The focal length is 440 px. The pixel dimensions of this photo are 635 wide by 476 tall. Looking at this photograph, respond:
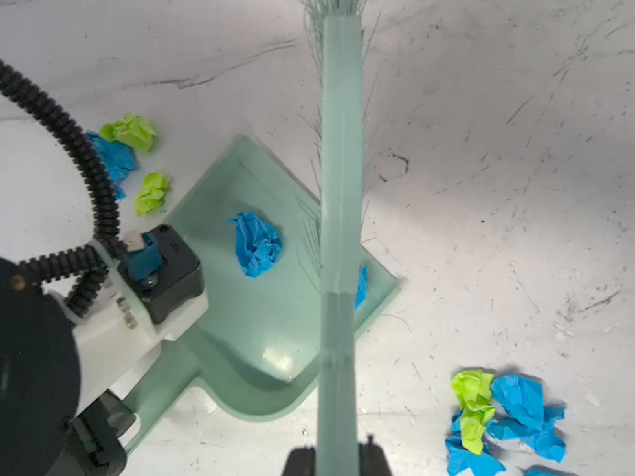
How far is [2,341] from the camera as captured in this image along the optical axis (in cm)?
11.4

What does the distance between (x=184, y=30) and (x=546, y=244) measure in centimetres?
29.0

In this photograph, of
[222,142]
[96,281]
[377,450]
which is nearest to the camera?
[377,450]

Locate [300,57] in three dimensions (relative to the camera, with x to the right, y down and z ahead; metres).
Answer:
(-0.012, -0.119, 0.303)

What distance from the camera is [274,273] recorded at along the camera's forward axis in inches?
11.92

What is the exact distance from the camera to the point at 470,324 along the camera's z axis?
26.9 cm

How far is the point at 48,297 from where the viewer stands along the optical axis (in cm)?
13.1

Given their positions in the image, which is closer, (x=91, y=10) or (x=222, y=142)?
(x=222, y=142)

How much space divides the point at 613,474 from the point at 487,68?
0.772 ft

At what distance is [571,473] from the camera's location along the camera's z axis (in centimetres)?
25.3

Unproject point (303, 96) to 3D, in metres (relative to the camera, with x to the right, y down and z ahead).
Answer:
(-0.010, -0.093, 0.301)

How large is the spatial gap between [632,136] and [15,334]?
0.999 feet

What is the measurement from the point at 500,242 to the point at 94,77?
32.4cm

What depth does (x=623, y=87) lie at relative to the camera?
0.820ft

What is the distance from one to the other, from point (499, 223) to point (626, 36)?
0.419 feet

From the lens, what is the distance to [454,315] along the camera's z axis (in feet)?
0.891

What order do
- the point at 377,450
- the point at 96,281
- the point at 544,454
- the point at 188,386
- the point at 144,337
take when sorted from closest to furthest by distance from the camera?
the point at 377,450 < the point at 96,281 < the point at 144,337 < the point at 544,454 < the point at 188,386

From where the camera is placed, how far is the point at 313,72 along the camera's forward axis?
0.300 m

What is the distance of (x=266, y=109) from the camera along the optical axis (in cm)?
30.8

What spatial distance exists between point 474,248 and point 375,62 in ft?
0.433

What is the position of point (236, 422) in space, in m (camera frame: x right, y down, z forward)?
(-0.055, 0.118, 0.307)

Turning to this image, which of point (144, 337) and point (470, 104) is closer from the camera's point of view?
point (144, 337)

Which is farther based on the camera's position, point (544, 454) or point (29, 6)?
point (29, 6)
